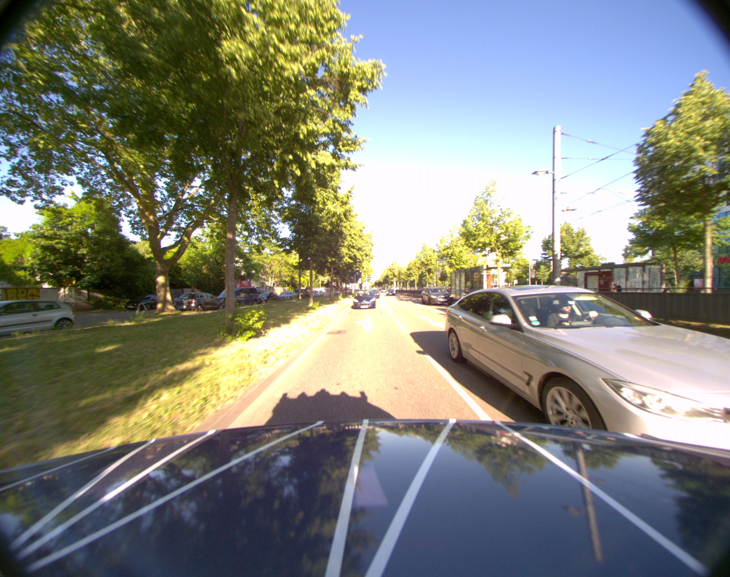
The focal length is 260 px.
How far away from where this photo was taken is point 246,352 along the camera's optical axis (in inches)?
247

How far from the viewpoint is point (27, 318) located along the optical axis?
9685 mm

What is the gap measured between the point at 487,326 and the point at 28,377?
7.84 meters

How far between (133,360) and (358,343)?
5.36m

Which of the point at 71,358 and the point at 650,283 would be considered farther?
the point at 650,283

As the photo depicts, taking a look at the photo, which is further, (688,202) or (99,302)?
(99,302)

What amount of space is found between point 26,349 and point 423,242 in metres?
35.5

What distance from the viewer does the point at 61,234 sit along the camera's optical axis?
19671mm

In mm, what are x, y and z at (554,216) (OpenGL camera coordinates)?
(8718, 3461, -11848)

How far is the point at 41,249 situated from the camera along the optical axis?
1836 centimetres

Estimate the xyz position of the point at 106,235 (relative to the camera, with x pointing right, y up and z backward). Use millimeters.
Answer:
(-22175, 4735, -21851)

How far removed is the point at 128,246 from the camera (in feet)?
78.3

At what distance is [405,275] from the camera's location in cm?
5679

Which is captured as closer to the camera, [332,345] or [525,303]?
[525,303]

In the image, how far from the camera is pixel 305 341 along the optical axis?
7.81 meters

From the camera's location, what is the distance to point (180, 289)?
32.2 m

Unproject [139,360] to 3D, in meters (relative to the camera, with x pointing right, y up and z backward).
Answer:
(-4.95, -1.51, -5.59)

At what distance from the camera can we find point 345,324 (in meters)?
12.3

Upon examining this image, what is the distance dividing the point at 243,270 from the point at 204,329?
31468 mm

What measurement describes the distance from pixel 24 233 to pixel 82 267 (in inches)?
212

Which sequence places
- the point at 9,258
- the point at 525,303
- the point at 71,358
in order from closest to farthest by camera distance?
the point at 525,303
the point at 71,358
the point at 9,258

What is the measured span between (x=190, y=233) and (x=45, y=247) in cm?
1282

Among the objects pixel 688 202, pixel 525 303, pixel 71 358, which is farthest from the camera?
pixel 688 202
